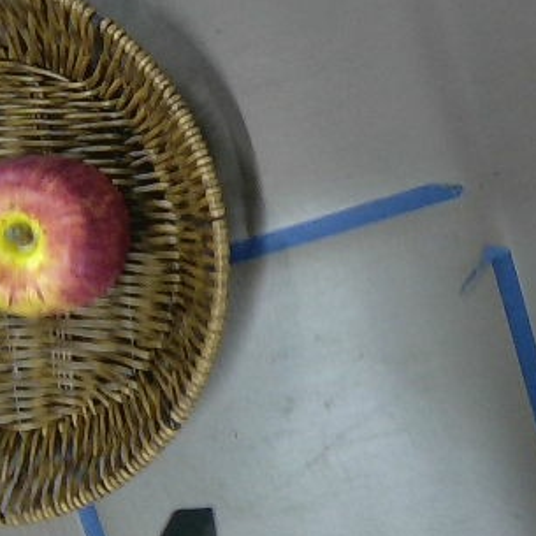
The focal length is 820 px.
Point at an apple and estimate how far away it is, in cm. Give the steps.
Position in the image: (39, 224)
Edges: (38, 155), (38, 315)
Size in pixels = 315 - 155 = 160 px
Actual size ≈ 6.5 cm
Distance from the camera = focal length × actual size / size in pixels = 820 × 6.5 / 160 = 33.3 cm
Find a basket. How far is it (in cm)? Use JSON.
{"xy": [13, 420], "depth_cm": 39.8}
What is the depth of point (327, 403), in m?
0.395
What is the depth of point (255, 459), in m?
0.402
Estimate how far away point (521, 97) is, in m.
0.368
